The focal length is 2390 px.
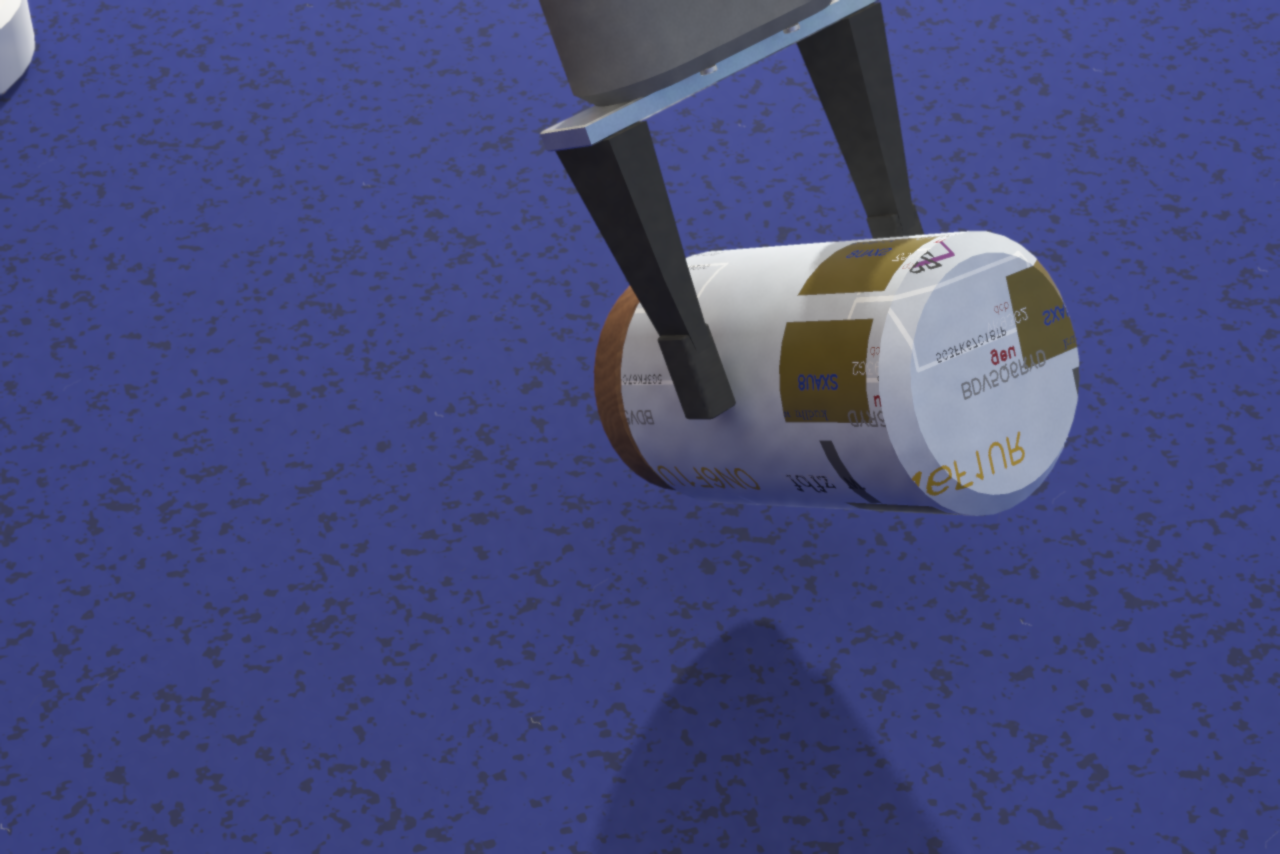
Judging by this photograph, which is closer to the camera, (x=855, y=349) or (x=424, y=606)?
(x=855, y=349)

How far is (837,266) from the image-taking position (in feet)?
2.205

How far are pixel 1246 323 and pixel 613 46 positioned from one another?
1.089 feet

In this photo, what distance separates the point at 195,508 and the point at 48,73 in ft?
1.044

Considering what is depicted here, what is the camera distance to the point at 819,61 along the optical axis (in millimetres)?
717

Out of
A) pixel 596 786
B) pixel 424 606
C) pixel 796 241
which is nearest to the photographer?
pixel 596 786

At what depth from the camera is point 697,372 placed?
674 mm

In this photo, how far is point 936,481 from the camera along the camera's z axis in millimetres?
648

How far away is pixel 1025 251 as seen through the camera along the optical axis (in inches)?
26.44

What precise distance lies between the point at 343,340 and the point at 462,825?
0.813ft

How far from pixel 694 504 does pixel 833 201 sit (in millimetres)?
194

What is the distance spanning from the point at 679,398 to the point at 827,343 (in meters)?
0.051

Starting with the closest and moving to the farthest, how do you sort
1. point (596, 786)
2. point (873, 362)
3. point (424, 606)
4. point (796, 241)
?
point (873, 362) → point (596, 786) → point (424, 606) → point (796, 241)

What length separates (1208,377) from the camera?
853mm

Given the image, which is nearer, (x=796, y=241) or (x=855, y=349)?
(x=855, y=349)

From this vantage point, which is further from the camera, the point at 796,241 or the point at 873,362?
the point at 796,241

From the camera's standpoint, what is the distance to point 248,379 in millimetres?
867

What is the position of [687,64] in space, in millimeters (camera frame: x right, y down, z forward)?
(13, -99, 654)

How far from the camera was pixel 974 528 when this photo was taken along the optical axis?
0.791 meters

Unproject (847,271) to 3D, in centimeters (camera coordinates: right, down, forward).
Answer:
(5.8, -4.3, 66.6)

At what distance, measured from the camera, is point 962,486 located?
65.1 centimetres

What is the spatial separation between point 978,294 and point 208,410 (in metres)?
0.318

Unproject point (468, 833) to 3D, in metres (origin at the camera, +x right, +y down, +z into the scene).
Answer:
(-0.049, 0.117, 0.691)
